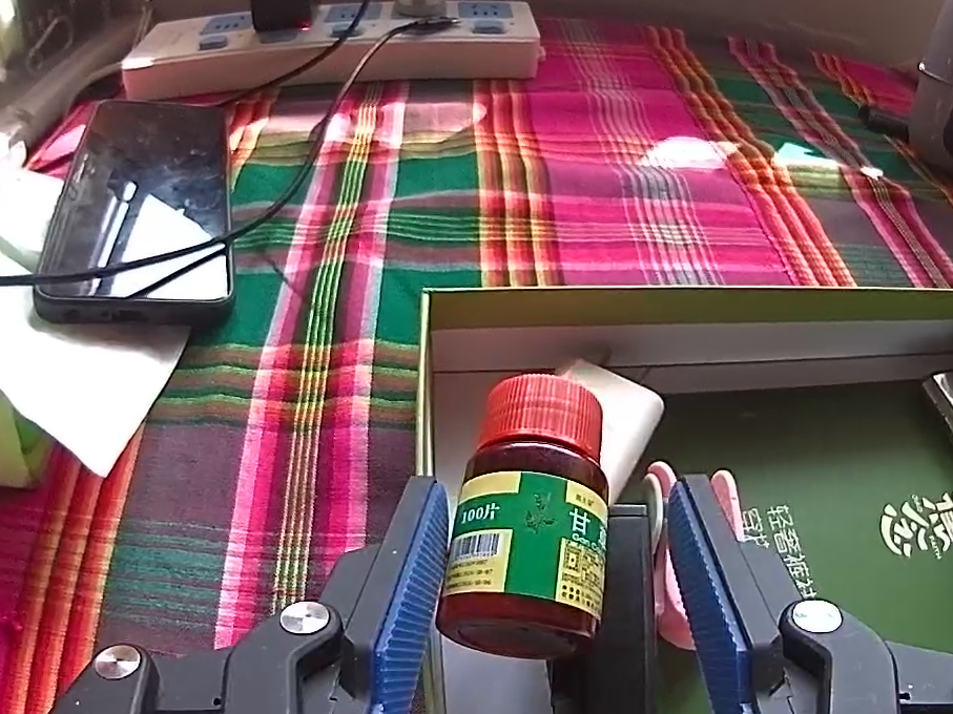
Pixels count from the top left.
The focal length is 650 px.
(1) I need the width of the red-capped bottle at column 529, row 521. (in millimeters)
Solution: Roughly 30 millimeters.
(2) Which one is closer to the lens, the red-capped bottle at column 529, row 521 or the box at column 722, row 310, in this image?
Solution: The red-capped bottle.
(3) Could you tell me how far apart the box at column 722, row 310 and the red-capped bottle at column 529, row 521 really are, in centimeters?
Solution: Roughly 10.6 centimeters.
